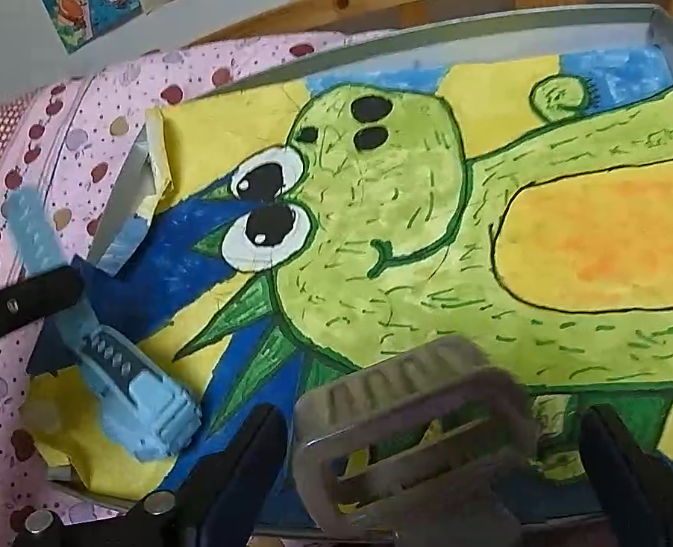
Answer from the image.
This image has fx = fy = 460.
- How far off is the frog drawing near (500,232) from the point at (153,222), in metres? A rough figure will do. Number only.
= 0.22
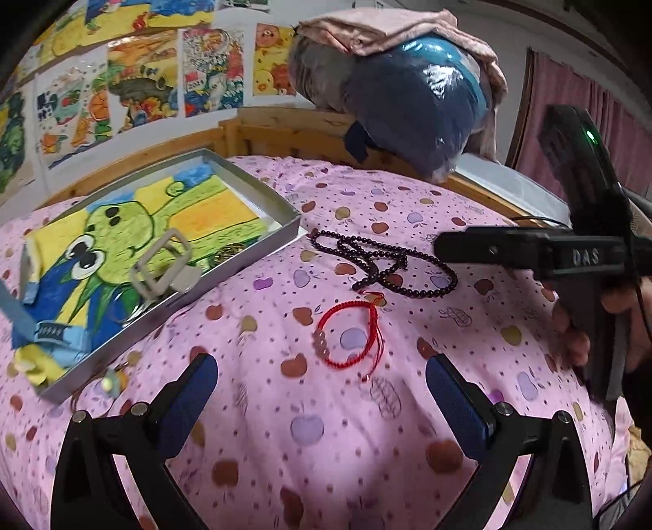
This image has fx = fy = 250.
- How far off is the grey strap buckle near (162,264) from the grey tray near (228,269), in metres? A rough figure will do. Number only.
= 0.09
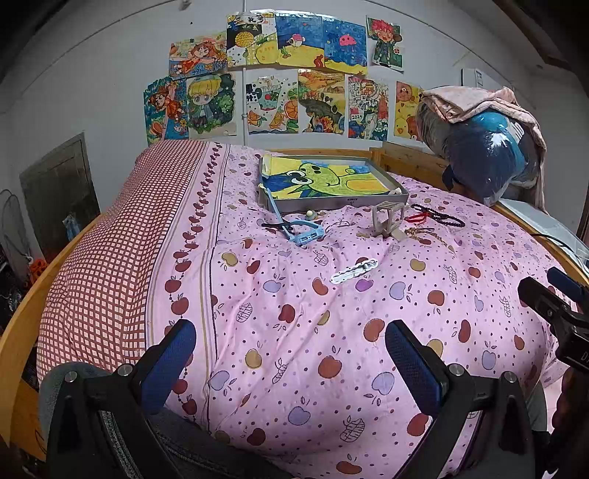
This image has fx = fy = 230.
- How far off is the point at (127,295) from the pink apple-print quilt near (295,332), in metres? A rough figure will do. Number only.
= 0.20
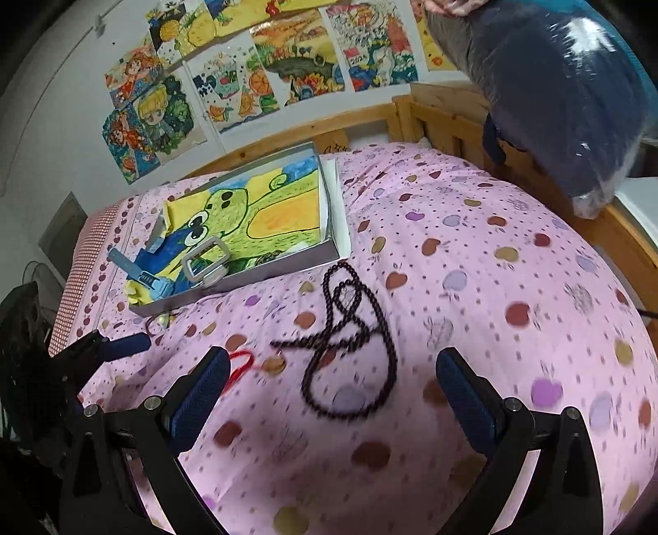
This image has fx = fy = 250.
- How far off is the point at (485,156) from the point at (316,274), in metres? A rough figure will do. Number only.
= 0.45
